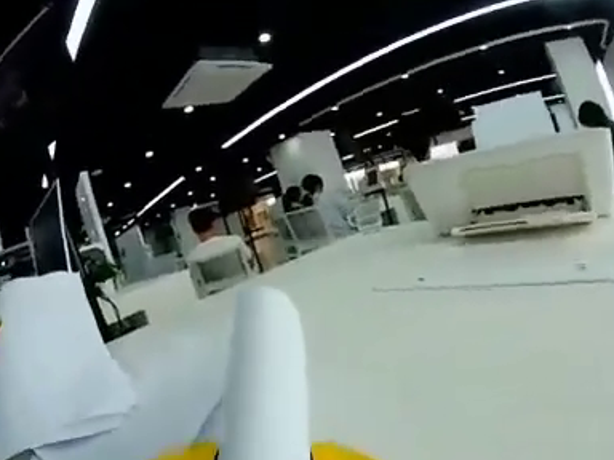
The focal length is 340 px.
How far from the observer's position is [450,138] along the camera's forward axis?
278.6 centimetres

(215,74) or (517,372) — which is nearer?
(517,372)

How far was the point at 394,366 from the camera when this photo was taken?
215 millimetres

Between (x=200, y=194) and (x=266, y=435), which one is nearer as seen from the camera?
(x=266, y=435)

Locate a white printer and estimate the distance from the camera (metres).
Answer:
[518, 181], 0.526 metres

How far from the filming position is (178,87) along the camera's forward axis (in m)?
3.013

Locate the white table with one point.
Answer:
[549,369]

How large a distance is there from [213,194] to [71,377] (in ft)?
17.531

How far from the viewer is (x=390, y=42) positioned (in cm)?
353.0

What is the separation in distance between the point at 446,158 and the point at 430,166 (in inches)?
1.43

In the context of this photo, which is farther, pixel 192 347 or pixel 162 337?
pixel 162 337

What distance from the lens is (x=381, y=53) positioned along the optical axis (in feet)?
12.264

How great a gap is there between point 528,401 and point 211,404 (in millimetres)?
218

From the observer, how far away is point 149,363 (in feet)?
1.184

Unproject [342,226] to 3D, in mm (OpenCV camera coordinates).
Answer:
(330, -41, 3097)

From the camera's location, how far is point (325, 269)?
0.645 metres

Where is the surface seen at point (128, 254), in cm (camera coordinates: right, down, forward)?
(-211.8, 23.7, 363.1)

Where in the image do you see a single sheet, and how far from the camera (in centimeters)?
(494, 285), 30.7 centimeters

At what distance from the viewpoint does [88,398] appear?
22.5cm

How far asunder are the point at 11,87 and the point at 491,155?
1.098 m
